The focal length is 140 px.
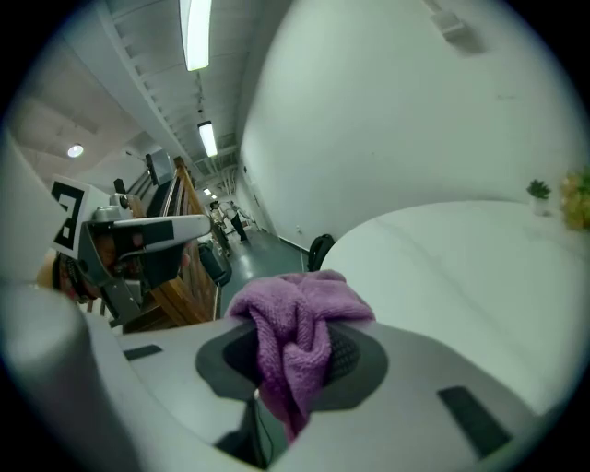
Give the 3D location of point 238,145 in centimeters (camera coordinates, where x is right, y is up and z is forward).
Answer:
(-127.8, 207.8, 258.6)

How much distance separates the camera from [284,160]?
132.2 centimetres

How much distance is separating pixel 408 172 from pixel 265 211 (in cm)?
281.7

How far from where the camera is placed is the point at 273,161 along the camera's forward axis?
5.095 ft

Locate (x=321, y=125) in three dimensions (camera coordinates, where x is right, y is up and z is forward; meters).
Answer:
(0.157, 0.715, 0.723)

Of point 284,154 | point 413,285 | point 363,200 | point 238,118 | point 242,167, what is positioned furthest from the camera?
point 242,167

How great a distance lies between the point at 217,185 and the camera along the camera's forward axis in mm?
3533

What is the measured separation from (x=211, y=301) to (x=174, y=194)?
4.812 ft

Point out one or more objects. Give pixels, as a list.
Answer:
- purple cloth (293, 343)

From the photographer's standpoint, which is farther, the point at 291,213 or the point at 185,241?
the point at 291,213

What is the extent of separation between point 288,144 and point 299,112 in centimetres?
33.9

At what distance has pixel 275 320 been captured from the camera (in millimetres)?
77

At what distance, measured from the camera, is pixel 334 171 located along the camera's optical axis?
33.05 inches

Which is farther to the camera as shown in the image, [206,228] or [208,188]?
[208,188]

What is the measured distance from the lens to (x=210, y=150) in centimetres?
209.6

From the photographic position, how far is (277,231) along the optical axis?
2868 mm

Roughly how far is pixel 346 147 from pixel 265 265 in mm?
1901

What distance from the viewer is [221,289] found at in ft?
6.11
